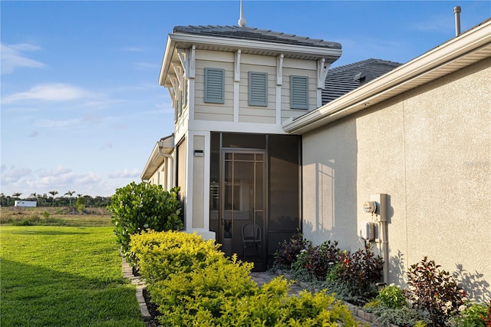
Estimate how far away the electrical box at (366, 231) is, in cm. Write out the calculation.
Endpoints: (369, 221), (369, 241)
True span ~ 29.4 cm
Apparent span = 241 - 221 = 20 px
Focal length ~ 410 px
Depth = focal length * true span / apparent span = 410 * 29.4 / 20 = 602.7 cm
